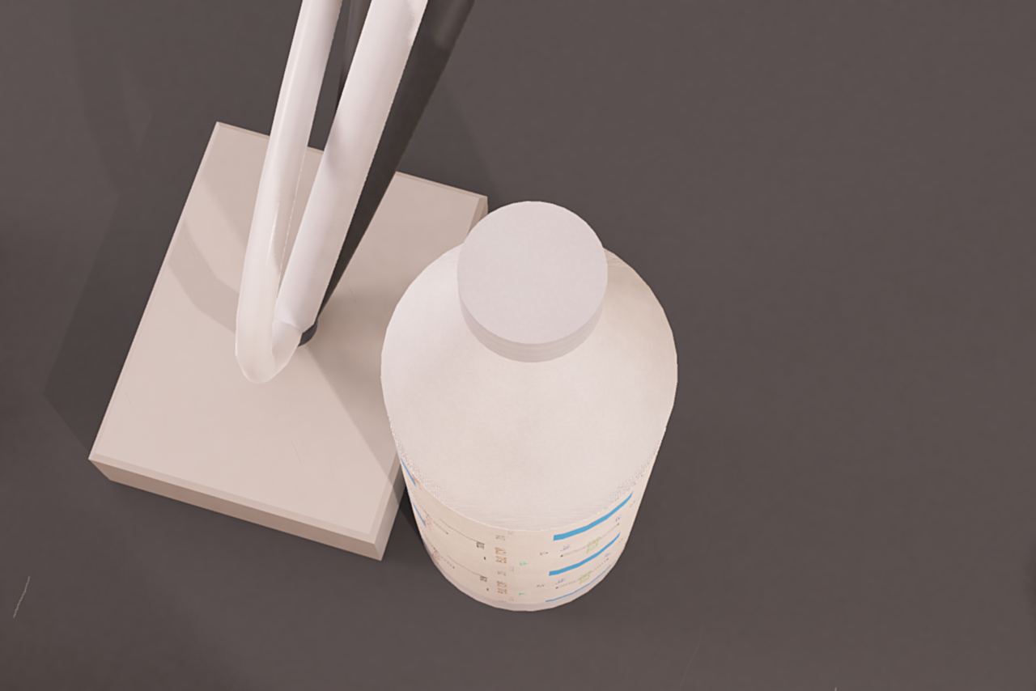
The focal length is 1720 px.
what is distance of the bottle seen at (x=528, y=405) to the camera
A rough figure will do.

37 cm.

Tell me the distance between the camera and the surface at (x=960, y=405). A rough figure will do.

56 cm.

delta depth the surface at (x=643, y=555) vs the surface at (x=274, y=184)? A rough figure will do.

9 cm.

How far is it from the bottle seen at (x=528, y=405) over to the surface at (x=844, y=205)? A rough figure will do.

25 cm.

